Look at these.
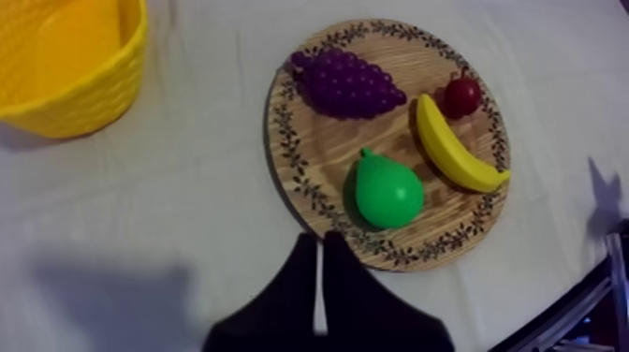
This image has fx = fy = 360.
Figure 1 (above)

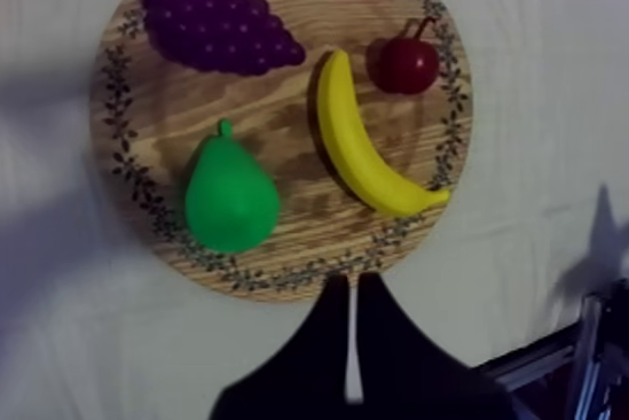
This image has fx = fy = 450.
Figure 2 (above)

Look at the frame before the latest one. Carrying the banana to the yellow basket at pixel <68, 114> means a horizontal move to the left in the frame.
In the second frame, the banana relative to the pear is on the right.
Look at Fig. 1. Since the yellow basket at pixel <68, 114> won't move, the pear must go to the left in the image to meet it.
